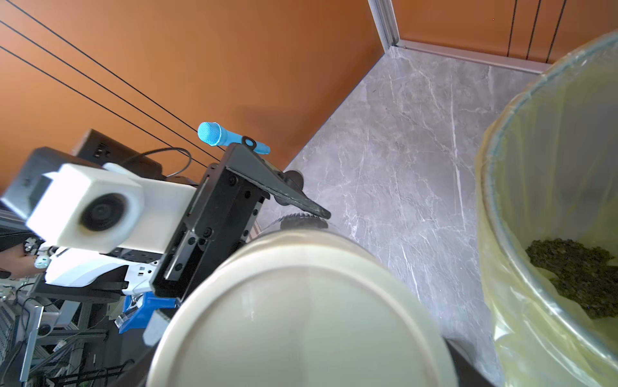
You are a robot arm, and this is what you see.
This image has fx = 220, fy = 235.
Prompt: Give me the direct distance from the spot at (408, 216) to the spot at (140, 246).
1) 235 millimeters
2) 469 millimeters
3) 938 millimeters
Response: 2

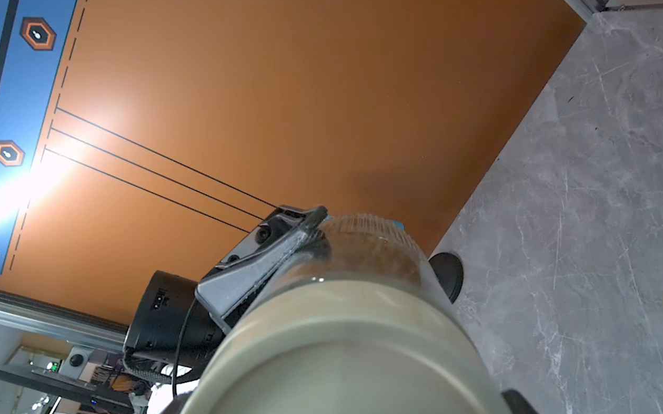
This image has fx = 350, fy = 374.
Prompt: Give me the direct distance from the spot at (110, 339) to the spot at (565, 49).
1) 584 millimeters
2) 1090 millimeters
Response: 2

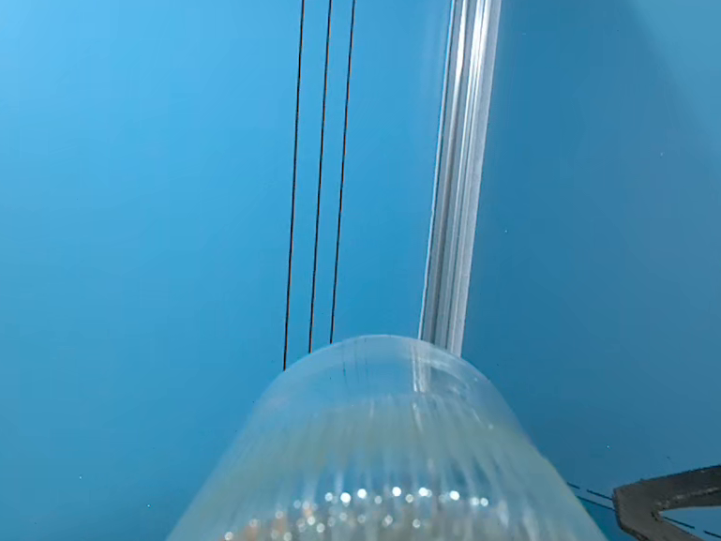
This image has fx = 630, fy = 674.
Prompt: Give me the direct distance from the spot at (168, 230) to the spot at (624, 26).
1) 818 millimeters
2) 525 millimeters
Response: 2

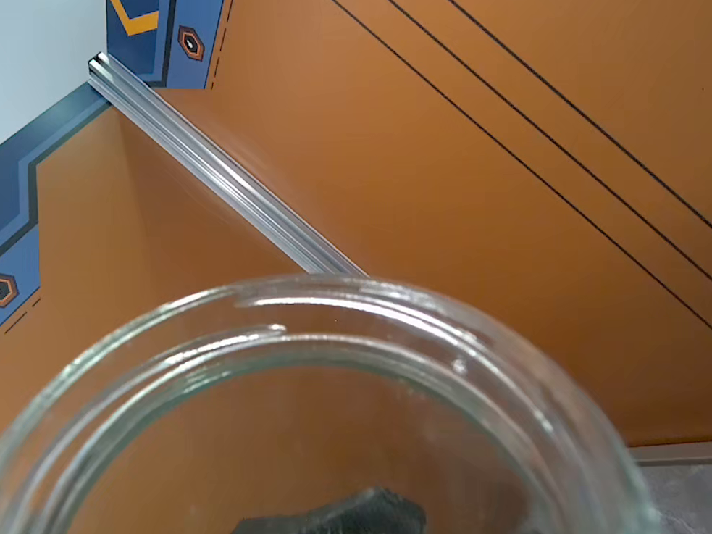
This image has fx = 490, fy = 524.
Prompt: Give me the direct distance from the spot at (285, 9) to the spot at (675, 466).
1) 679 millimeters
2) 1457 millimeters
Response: 1

